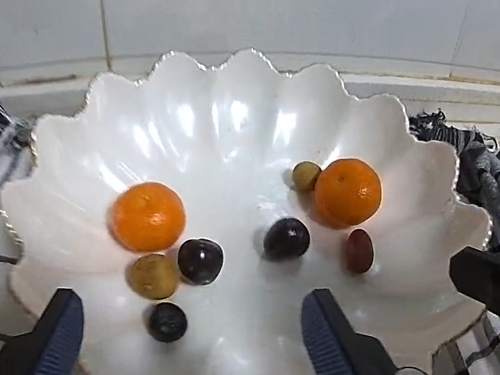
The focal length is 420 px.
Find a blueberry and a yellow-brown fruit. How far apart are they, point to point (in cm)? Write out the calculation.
Blueberry: pixel (168, 322), depth ≈ 21.7 cm
Yellow-brown fruit: pixel (153, 275), depth ≈ 23.3 cm
Difference in the image plane ≈ 2.4 cm
Depth difference = 23.3 - 21.7 = 1.6 cm
Distance = √(difference in the image plane² + depth difference²) = √(2.4² + 1.6²) = 2.9 cm
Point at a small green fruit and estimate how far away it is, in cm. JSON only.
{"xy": [307, 176], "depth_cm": 29.2}
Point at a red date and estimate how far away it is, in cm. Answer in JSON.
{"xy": [359, 251], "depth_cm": 25.2}
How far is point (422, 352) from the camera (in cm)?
16.7
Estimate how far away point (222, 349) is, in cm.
21.9
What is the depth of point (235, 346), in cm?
22.1
